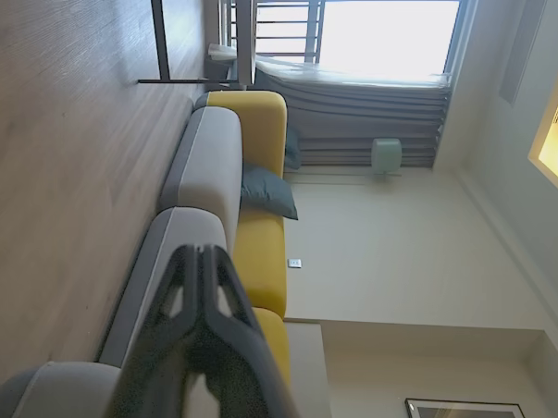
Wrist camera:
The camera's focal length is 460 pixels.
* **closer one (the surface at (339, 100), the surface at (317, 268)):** The surface at (317, 268)
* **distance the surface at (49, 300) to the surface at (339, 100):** 3.2 meters
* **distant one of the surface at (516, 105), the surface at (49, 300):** The surface at (516, 105)
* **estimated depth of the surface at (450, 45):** 3.9 meters
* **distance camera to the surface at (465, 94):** 3.8 meters
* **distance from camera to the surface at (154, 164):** 1.9 meters
